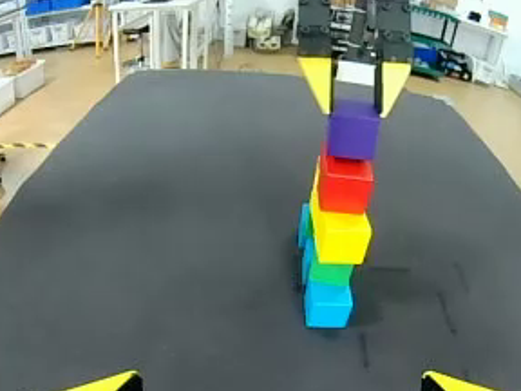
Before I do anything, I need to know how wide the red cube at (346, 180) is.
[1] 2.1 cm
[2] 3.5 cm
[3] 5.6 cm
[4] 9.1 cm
2
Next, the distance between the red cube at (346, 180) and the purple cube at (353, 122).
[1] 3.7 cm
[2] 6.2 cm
1
